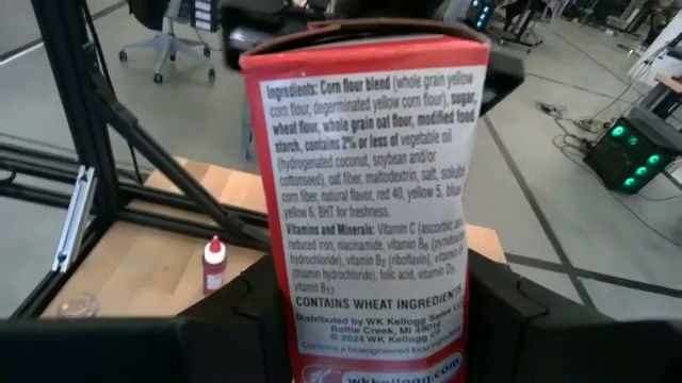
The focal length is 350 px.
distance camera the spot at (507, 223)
The estimated depth of the spot at (507, 223) from the camera is 223.9 cm.

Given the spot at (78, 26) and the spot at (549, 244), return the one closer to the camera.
Out of the spot at (78, 26) and the spot at (549, 244), closest to the camera is the spot at (78, 26).

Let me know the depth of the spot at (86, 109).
The scene depth at the spot at (86, 109) is 44.2 cm.

